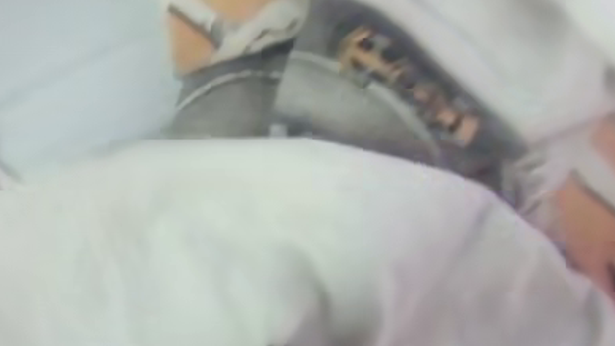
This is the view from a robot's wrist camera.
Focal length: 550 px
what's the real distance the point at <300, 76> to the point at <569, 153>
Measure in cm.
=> about 8.1 cm
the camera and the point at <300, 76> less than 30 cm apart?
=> yes
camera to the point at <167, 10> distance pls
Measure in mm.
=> about 156 mm
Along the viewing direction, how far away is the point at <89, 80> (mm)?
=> about 178 mm
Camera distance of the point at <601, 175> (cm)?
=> about 15.1 cm
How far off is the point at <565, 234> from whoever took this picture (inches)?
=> about 5.9 in
